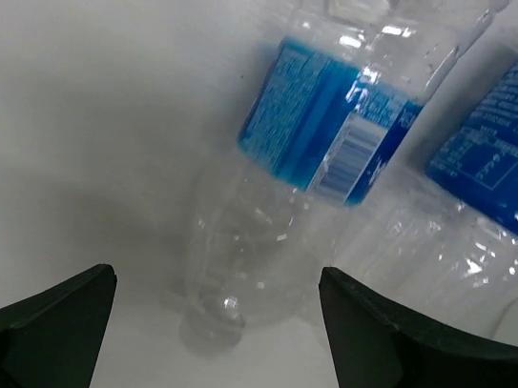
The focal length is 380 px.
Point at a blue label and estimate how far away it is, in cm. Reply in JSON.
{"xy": [325, 126], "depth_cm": 12.4}
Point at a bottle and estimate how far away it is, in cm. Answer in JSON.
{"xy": [355, 71], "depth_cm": 11.7}
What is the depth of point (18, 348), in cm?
8.3
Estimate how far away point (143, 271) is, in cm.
21.7
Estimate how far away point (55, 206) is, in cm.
19.5
